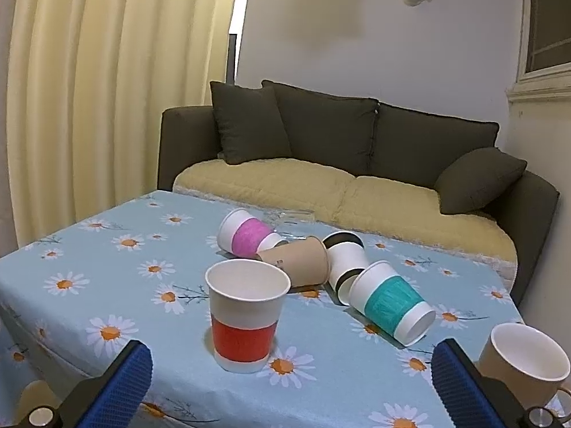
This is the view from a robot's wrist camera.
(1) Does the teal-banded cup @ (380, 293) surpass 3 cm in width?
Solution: yes
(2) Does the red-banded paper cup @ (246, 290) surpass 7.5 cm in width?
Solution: no
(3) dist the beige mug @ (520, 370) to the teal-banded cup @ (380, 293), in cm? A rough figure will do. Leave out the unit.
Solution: 19
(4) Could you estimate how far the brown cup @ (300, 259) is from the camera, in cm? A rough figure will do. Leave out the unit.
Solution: 45
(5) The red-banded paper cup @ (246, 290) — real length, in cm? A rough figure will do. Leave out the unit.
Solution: 11
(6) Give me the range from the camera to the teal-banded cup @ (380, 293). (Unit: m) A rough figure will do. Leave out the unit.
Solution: 0.39
